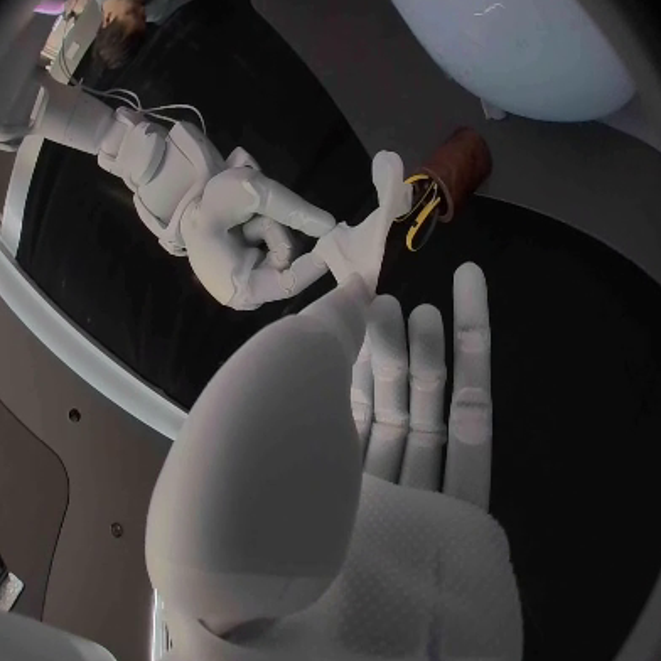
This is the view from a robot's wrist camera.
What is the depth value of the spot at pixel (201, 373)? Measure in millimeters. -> 1301
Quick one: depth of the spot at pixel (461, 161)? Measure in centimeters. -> 27.4
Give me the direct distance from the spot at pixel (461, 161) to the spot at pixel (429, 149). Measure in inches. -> 6.4
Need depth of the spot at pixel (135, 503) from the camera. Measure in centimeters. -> 76.8
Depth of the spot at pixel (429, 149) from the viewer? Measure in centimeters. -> 40.2
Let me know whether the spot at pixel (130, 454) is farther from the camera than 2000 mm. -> no
